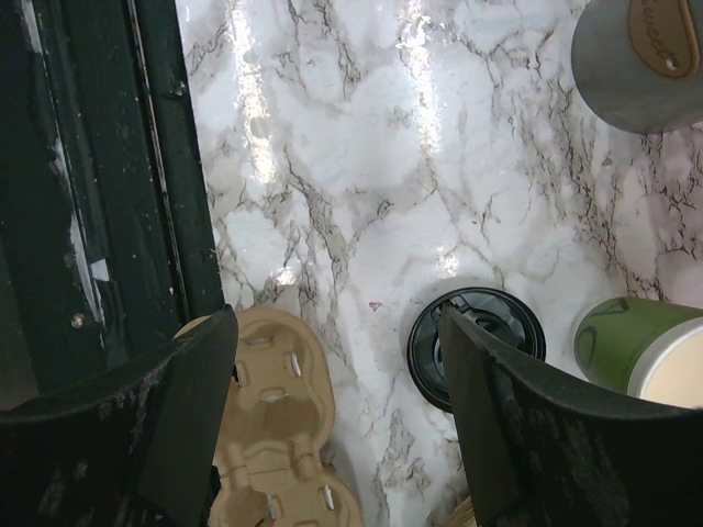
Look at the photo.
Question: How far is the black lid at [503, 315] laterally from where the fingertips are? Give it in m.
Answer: Probably 0.110 meters right.

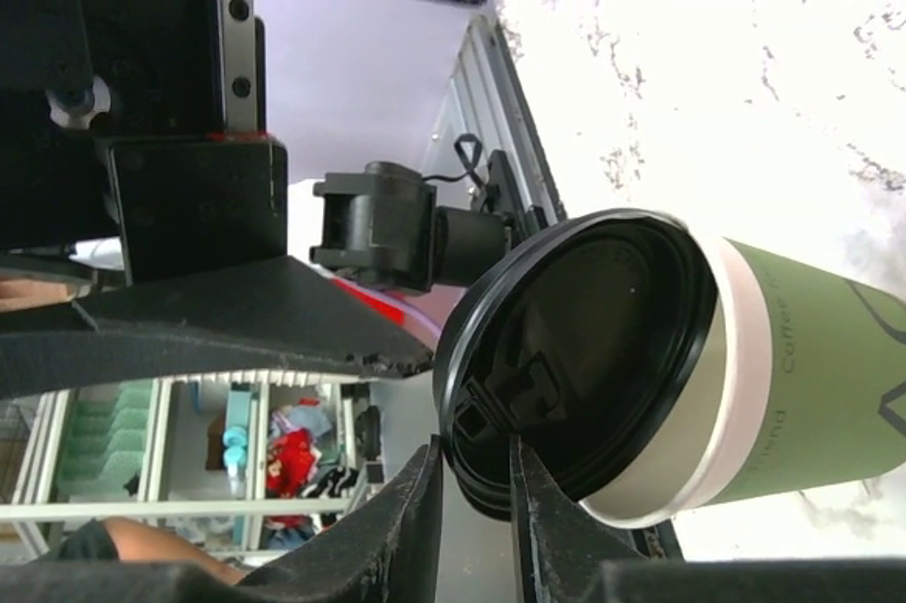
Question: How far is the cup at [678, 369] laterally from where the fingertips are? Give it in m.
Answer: Probably 0.054 meters right.

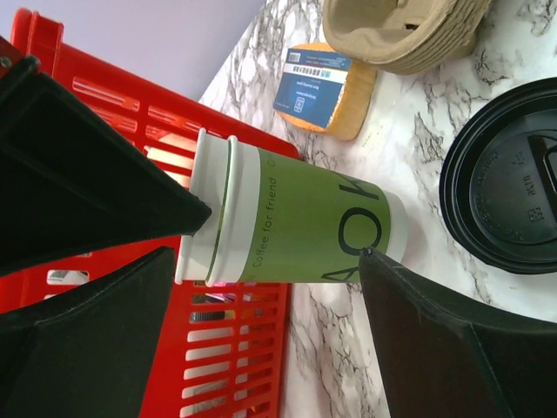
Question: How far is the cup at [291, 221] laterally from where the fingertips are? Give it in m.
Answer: Probably 0.012 meters right.

